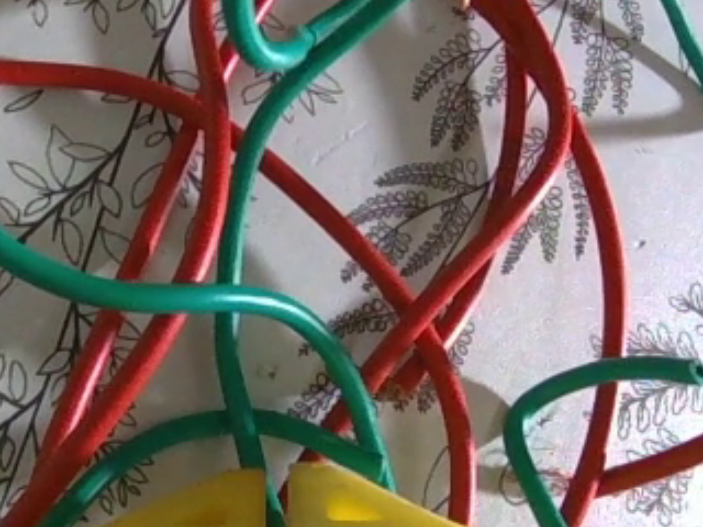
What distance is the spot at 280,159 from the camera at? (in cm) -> about 11.8 centimeters
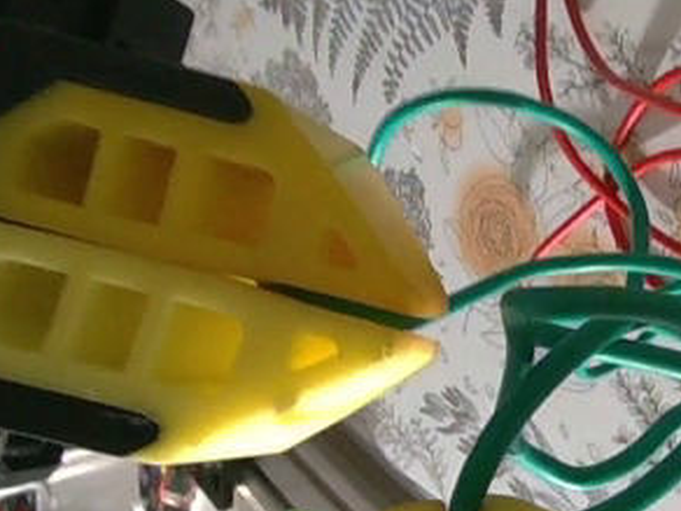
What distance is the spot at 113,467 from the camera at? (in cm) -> about 67.2 centimeters
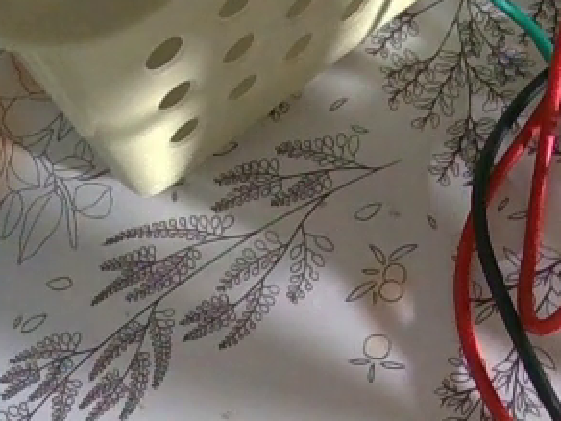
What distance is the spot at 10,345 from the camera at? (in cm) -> about 16.1 centimeters
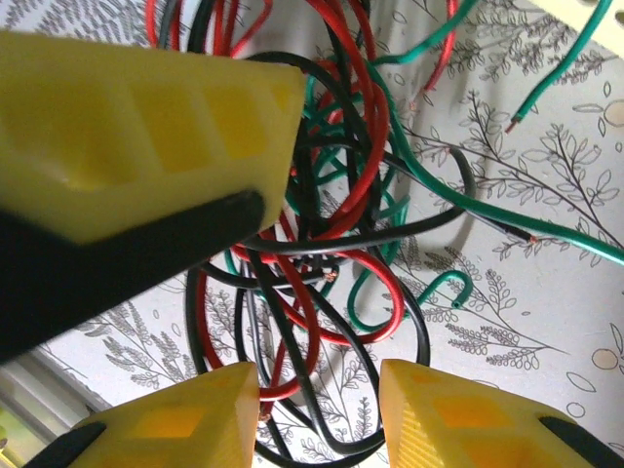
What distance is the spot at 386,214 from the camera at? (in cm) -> about 15.1 centimeters
